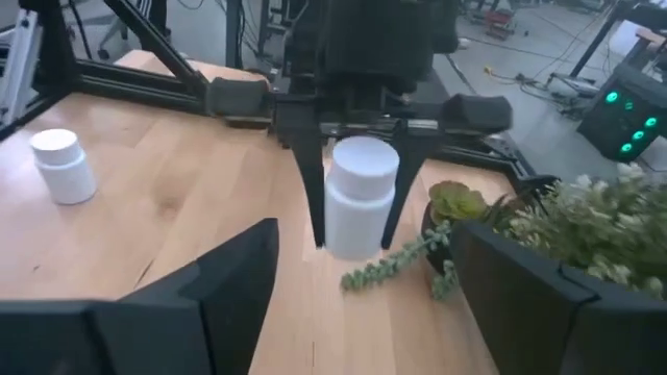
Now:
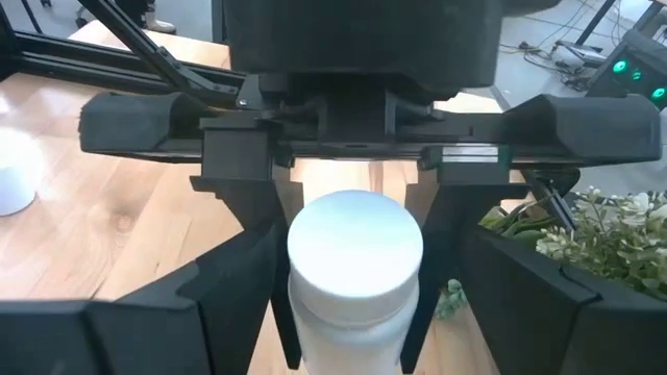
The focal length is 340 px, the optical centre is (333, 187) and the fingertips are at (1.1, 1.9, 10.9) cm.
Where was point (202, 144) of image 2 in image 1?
[275, 111]
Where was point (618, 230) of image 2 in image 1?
[571, 204]
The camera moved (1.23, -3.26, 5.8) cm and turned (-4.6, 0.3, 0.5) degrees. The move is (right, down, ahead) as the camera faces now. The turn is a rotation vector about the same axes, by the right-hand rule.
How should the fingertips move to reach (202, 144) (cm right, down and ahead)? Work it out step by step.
Same point in image 1: (275, 111)
Lens distortion: small
Corrected for the turn = (275, 111) rotated by (4.6, -0.3, -0.5) degrees = (271, 82)
Parallax in x = 271 − 202 = 69 px
Pixels from centre = 271 − 333 = -62 px
Depth = (focal length × move right − pixels from centre × move ahead) / parallax = (340 × 1.23 − (-62) × 5.8) / 69 = (418.2 − (-359.6)) / 69 = 777.8 / 69 = 11.3 cm
Right of the camera = (x − centre x) × depth / focal length = (202 − 333) × 11.3 / 340 = -4.4 cm
Down from the camera = (y − centre y) × depth / focal length = (144 − 187) × 11.3 / 340 = -1.4 cm
Offset = (right, down, depth) − fingertips = (-4.4, -1.4, 11.3) − (1.1, 1.9, 10.9) = (-5.5, -3.3, 0.4) cm
Would the fingertips close on that exact spot? no
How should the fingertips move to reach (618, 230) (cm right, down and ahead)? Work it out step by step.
Same point in image 1: (571, 204)
Lens distortion: small
Corrected for the turn = (571, 204) rotated by (4.6, -0.3, -0.5) degrees = (568, 175)
Parallax in y = 175 − 230 = -55 px
Pixels from centre = 175 − 187 = -12 px
Depth = (focal length × move down − pixels from centre × move ahead) / parallax = (340 × (-3.26) − (-12) × 5.8) / (-55) = (-1108.4 − (-69.6)) / (-55) = -1038.8 / (-55) = 18.9 cm
Right of the camera ≈ 16.1 cm
Down from the camera ≈ 2.4 cm
Offset = (right, down, depth) − fingertips = (16.1, 2.4, 18.9) − (1.1, 1.9, 10.9) = (15.0, 0.5, 8.0) cm
Would the fingertips close on that exact spot? no
